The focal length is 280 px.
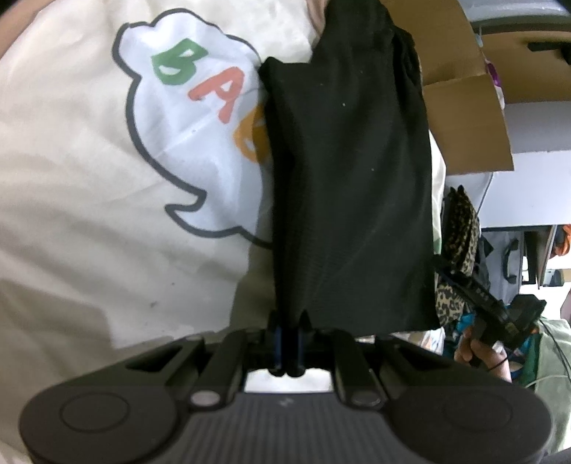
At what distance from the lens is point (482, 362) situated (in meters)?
0.280

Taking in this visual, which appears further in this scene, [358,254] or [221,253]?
[358,254]

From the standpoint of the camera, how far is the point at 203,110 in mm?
135

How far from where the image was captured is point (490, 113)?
1.405 ft

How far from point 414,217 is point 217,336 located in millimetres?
282

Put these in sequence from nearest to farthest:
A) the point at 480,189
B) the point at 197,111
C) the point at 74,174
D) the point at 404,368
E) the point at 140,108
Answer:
the point at 404,368 < the point at 74,174 < the point at 140,108 < the point at 197,111 < the point at 480,189

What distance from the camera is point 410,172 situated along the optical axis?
0.331 meters

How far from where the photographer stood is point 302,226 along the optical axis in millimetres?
147

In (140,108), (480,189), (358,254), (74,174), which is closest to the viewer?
(74,174)

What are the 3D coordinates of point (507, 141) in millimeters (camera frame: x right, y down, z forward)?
(492, -210, 432)

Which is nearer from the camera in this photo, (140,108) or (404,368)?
(404,368)

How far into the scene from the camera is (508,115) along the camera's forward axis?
1.800 ft

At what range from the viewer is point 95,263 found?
9.5cm

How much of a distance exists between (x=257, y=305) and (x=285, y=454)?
120mm

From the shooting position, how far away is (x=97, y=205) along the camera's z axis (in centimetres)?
9.7

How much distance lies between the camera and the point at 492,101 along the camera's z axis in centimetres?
40.8

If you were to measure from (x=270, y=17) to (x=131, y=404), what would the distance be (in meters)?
0.276

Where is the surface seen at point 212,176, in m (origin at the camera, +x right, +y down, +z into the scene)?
(-0.038, -0.029, 0.137)

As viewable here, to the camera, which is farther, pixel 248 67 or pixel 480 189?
pixel 480 189

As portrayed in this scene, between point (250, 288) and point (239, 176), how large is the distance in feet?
0.210

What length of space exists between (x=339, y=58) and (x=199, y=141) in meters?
0.187

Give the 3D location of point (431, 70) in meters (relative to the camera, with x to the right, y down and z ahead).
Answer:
(0.323, -0.368, 0.469)

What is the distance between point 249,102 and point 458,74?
1.824ft
